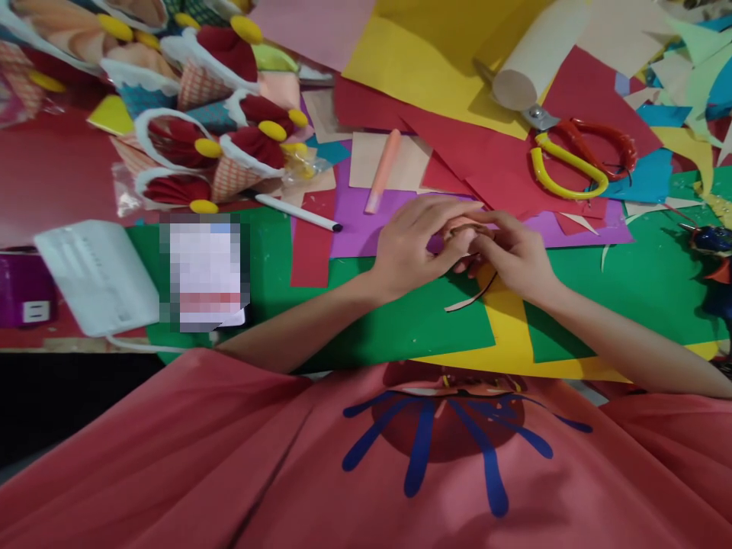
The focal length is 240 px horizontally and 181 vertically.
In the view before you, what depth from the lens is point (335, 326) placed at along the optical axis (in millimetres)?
258

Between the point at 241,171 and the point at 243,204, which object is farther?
the point at 243,204

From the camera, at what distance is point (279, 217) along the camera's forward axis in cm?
32.0

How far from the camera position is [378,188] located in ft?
0.913

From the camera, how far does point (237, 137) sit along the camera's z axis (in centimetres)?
26.1

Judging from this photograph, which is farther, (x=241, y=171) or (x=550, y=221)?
(x=241, y=171)

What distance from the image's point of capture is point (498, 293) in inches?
9.44

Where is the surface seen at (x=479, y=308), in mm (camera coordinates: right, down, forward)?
(124, 51, 247)

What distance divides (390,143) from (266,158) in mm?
124

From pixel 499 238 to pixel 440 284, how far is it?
9.9 cm

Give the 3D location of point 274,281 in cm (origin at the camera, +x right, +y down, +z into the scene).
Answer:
(-9.5, 1.1, 32.5)

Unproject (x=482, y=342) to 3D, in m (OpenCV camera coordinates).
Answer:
(0.128, 0.103, 0.247)

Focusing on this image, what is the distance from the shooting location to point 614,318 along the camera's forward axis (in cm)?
16.7

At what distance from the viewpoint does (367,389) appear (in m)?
0.260

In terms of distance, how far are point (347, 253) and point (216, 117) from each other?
198 mm

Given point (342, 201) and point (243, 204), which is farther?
point (243, 204)

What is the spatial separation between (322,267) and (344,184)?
0.125m

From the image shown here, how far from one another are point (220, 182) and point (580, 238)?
37.6 centimetres

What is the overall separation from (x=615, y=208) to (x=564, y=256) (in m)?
0.093

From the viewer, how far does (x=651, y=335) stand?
15.8cm

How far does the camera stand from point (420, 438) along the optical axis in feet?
0.574
